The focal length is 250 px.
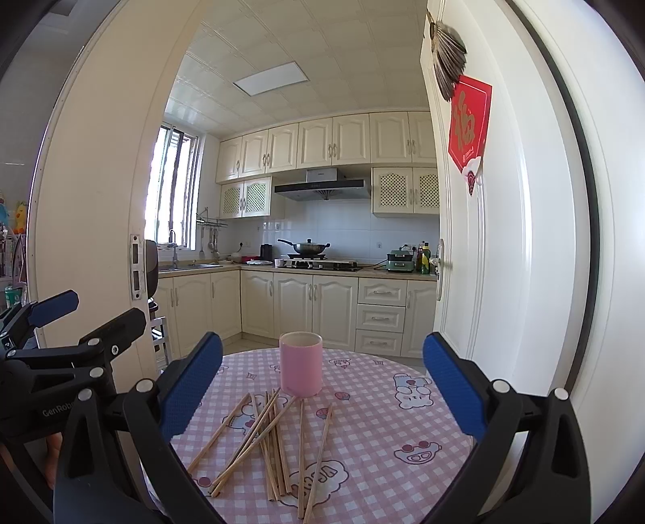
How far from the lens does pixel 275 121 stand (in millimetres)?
2328

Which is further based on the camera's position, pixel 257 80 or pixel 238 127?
pixel 238 127

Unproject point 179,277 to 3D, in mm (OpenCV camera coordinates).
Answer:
(-1082, 112, 1681)

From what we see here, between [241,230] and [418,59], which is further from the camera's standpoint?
[241,230]

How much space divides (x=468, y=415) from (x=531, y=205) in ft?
1.395

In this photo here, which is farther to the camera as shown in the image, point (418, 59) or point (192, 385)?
point (418, 59)

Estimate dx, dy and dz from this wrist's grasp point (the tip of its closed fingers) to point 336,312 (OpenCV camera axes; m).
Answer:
(0.125, 0.388, 1.973)

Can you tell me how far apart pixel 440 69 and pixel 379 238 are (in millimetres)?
1930

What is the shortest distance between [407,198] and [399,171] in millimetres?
263

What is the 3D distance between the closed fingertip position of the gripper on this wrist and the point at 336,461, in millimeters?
240

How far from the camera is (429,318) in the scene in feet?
6.033

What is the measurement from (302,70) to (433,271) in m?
1.974

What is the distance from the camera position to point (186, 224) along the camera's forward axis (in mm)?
2443

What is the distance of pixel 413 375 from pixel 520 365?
23.0 centimetres

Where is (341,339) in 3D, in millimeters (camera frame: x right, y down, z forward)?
(168, 674, 2106)

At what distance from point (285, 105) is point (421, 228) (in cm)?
178.3

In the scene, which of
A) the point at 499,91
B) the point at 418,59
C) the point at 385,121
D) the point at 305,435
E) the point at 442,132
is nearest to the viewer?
the point at 305,435

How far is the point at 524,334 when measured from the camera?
320 millimetres

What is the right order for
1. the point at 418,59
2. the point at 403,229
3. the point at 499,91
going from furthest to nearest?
the point at 403,229 → the point at 418,59 → the point at 499,91

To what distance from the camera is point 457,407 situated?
0.072 meters

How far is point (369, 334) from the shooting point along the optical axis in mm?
2016

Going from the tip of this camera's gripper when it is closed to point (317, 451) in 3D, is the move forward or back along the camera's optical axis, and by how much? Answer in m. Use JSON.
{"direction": "forward", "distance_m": 0.129}

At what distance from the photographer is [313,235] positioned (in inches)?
106.61

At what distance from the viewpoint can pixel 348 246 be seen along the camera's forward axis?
8.472ft

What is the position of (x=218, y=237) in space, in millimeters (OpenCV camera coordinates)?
(-1250, -299, 2821)

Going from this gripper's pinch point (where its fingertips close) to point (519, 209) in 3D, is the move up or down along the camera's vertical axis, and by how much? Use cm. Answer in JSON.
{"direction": "up", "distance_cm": 13.8}

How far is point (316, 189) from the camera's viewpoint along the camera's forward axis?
2238 mm
